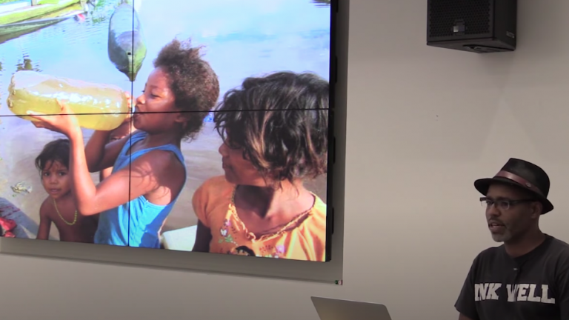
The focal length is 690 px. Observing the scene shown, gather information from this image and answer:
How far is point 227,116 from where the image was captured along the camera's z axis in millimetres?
4043

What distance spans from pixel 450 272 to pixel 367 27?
1357 millimetres

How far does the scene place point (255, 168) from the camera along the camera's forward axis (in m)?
3.96

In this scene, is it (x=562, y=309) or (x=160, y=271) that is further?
(x=160, y=271)

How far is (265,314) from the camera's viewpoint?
401cm

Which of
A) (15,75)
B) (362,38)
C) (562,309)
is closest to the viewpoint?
(562,309)

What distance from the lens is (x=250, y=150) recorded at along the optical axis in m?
3.98

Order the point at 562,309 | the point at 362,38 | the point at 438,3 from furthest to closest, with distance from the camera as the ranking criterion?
the point at 362,38 → the point at 438,3 → the point at 562,309

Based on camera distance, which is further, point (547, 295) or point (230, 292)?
point (230, 292)

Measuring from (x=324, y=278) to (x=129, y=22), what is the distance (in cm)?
198

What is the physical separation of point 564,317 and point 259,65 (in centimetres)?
225

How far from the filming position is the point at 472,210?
3.45 metres

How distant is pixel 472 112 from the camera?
136 inches

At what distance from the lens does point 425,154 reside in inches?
140

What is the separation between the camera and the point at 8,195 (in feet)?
15.4

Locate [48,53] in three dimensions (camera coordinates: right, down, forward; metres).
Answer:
(-1.55, -0.70, 4.57)

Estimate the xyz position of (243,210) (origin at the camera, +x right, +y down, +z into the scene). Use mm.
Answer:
(-236, 287, 3992)

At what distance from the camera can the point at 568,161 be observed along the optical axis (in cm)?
319

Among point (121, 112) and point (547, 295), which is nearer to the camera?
point (547, 295)

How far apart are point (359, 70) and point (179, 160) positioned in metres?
1.22

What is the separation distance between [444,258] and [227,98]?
59.8 inches

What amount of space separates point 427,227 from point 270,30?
1409 mm

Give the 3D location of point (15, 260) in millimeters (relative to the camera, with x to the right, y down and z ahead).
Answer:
(-1862, 696, 4816)
